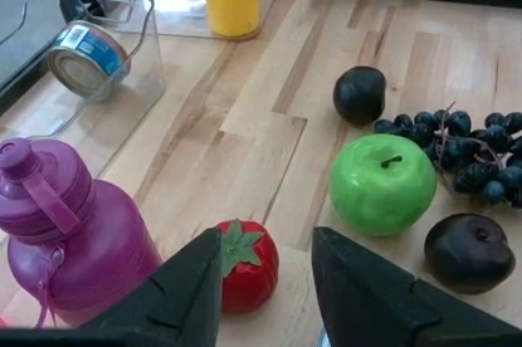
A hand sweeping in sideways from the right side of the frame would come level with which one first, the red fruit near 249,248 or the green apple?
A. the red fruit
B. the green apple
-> B. the green apple
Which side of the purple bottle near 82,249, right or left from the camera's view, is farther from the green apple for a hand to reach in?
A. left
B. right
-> A. left
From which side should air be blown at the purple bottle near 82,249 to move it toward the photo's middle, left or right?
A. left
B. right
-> A. left
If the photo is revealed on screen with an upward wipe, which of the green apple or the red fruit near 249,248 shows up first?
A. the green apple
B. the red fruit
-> B. the red fruit
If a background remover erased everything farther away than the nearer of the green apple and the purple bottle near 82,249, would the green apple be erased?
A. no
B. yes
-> B. yes
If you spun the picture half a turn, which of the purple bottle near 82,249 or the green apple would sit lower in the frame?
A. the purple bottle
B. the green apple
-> B. the green apple
